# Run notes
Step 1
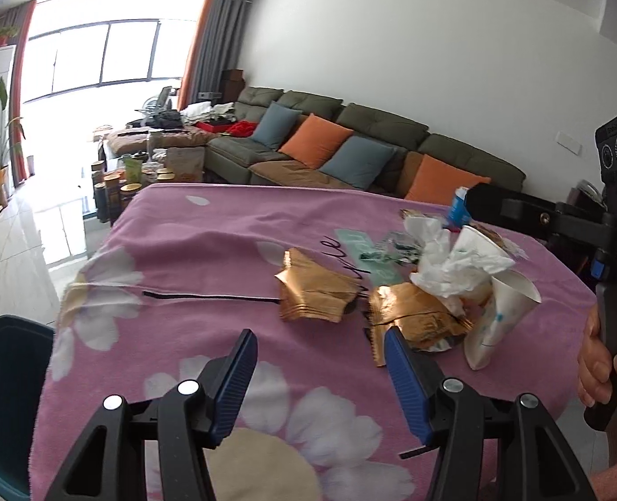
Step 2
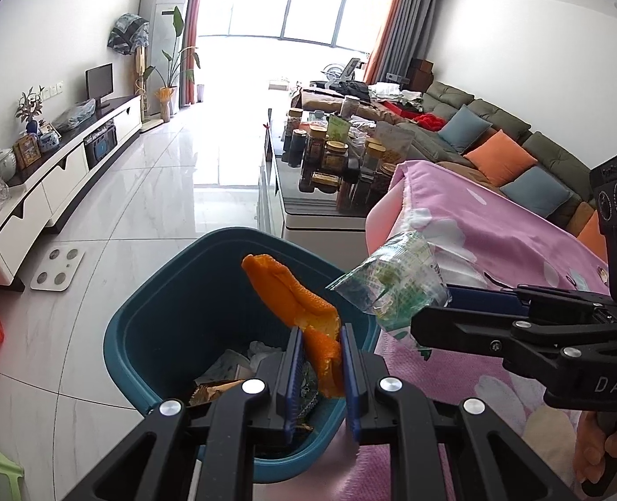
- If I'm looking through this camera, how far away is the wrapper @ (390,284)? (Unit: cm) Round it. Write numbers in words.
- twelve centimetres
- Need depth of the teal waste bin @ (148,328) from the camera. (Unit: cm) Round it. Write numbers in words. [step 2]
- nineteen centimetres
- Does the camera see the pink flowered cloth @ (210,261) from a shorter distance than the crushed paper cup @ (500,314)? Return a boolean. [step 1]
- false
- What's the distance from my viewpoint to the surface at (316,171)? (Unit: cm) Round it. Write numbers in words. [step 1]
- one hundred sixty-seven centimetres
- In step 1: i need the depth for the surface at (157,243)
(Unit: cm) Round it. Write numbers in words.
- twenty-three centimetres
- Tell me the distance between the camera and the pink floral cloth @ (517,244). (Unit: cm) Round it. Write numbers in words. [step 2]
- twenty-three centimetres
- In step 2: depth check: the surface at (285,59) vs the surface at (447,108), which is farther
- the surface at (285,59)
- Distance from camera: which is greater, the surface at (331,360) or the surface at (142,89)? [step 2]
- the surface at (142,89)
